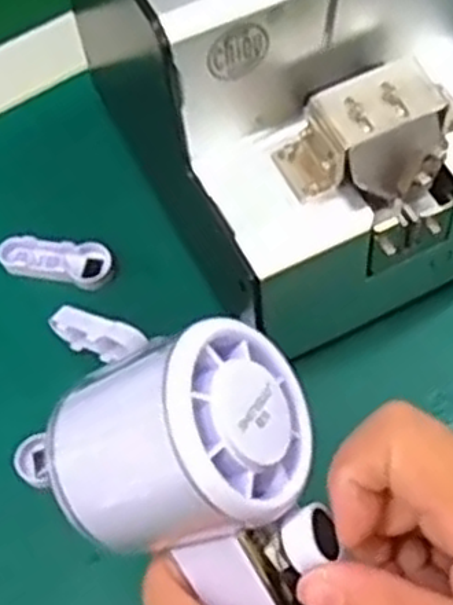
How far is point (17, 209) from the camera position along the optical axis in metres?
0.426

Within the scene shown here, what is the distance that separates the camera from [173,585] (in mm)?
269

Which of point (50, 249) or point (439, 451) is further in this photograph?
point (50, 249)

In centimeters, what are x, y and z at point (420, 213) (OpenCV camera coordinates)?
(7.2, -3.3, 33.0)

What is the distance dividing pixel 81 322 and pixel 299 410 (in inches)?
5.41

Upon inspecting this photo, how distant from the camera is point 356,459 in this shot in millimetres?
238

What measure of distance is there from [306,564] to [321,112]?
0.507 ft

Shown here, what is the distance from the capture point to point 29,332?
0.394m

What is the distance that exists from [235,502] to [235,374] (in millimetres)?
35

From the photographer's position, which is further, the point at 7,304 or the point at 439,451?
the point at 7,304

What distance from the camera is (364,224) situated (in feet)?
1.045

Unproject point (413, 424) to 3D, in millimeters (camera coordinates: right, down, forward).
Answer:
(50, 32, 235)

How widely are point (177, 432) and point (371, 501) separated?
56 millimetres

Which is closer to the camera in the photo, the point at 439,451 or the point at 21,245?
the point at 439,451

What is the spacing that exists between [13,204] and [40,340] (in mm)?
75

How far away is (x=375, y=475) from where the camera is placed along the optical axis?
0.776 ft

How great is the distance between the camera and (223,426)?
238 mm

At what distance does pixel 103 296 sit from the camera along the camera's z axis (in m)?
0.403

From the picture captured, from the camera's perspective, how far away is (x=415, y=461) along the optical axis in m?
0.229

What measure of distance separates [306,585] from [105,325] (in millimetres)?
155

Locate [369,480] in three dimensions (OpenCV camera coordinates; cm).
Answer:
(3.8, 4.8, 23.8)
